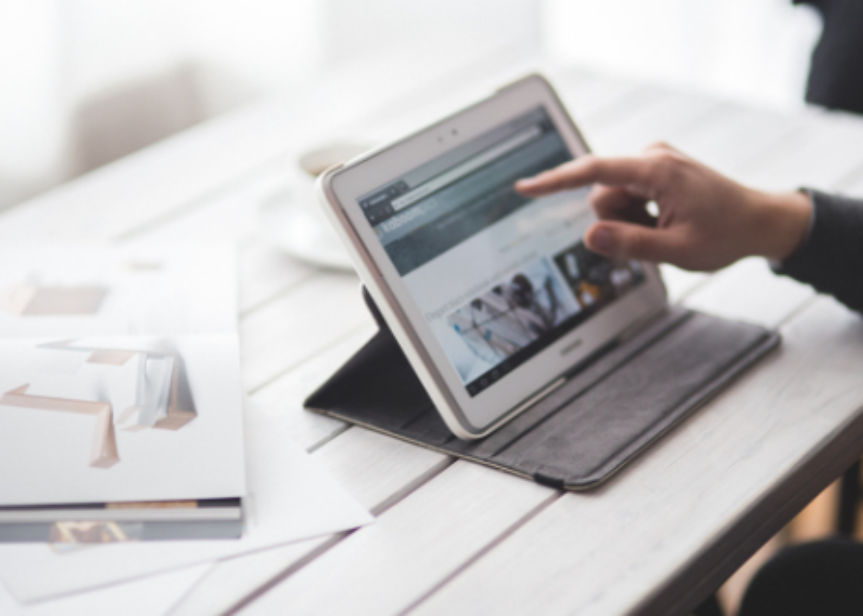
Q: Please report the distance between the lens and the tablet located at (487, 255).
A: The camera is separated from the tablet located at (487, 255) by 80.5 cm.
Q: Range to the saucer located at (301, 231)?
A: The depth of the saucer located at (301, 231) is 99.0 cm.
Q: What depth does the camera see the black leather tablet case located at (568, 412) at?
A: The distance between the lens and the black leather tablet case located at (568, 412) is 78.3 cm.
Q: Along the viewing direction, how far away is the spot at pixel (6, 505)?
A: The distance between the lens and the spot at pixel (6, 505) is 69.8 cm.
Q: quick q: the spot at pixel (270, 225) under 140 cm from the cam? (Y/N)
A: Y
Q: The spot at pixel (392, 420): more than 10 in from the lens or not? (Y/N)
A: Y
